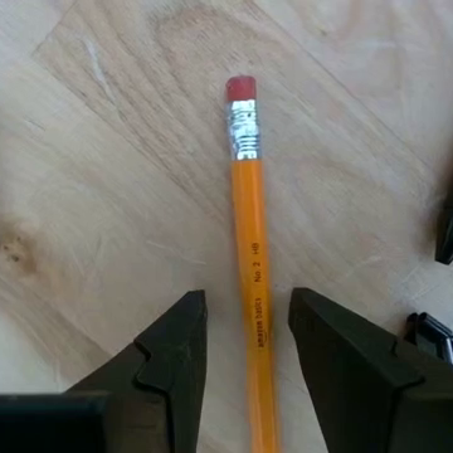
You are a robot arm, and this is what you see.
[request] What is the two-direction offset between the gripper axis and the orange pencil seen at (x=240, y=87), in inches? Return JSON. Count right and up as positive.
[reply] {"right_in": -0.1, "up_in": 2.1}
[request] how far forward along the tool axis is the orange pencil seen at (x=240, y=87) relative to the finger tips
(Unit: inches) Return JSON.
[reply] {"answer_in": 0.3}
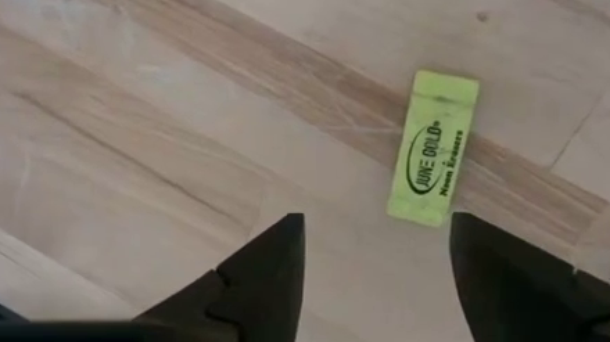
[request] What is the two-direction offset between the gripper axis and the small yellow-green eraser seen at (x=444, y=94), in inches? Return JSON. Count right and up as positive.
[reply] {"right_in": 0.9, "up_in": 1.0}
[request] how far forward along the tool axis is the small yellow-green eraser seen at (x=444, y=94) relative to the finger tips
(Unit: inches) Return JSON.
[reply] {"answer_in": 1.6}
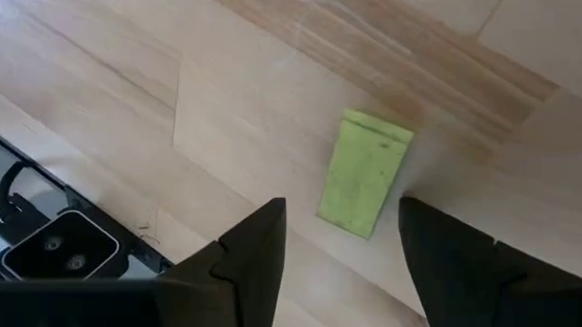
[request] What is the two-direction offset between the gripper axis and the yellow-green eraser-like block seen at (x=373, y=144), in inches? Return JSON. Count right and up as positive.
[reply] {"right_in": 0.3, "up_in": 0.9}
